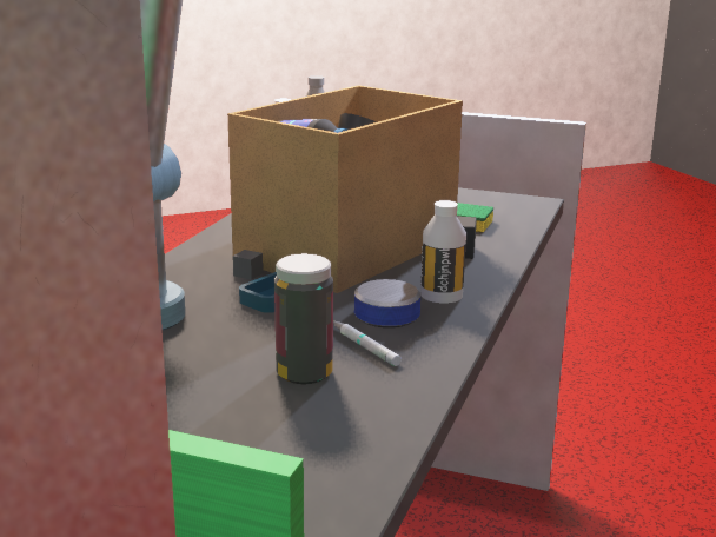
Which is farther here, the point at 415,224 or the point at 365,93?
the point at 365,93

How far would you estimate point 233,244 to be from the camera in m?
1.39

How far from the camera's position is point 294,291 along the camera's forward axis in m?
0.99

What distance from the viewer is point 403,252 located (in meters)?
1.39

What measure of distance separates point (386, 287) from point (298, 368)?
0.23m

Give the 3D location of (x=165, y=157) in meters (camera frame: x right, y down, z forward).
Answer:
(-0.232, -0.134, 1.132)

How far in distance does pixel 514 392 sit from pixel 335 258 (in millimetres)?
893

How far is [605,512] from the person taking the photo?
2.01m

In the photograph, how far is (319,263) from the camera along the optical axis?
101.4 cm

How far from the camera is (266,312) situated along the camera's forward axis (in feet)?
4.00

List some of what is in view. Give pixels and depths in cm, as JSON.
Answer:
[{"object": "bottle", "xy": [443, 256], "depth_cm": 123.2}, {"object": "cube", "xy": [247, 264], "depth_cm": 131.9}, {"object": "marker", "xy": [369, 344], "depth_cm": 111.0}, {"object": "jar", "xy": [304, 318], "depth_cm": 100.3}]

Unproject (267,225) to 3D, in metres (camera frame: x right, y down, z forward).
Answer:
(-0.128, -0.061, 1.331)

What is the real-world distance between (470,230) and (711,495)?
107.1cm

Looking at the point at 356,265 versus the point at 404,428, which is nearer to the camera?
the point at 404,428

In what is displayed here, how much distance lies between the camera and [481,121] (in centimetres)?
185.7

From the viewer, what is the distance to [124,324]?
0.33m

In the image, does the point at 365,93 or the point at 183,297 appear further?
the point at 365,93

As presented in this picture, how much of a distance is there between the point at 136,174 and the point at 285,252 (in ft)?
3.29
